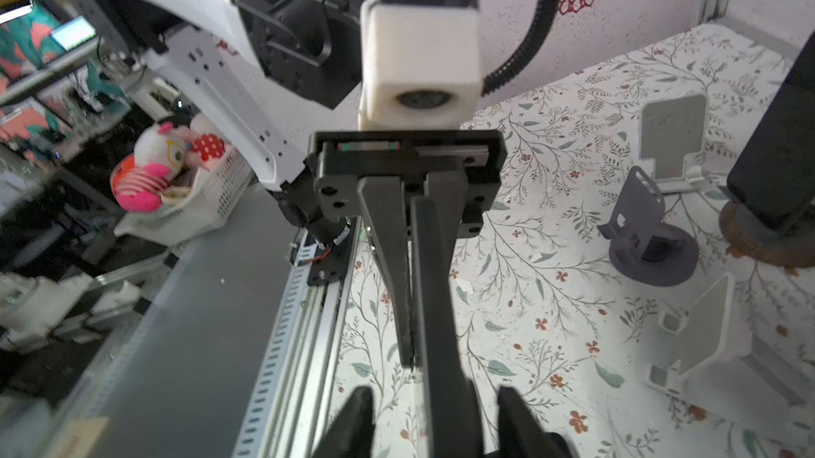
### Pushing the phone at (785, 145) rightward: does that bring it nearer the image centre?
no

### Is the pixel column number of the purple-grey stand at (664, 262) higher than that of the image's centre column?
yes

### Suppose the image were accidentally flipped left-to-right. On which side of centre would the white folding stand at (769, 398) then be, left or right?
left

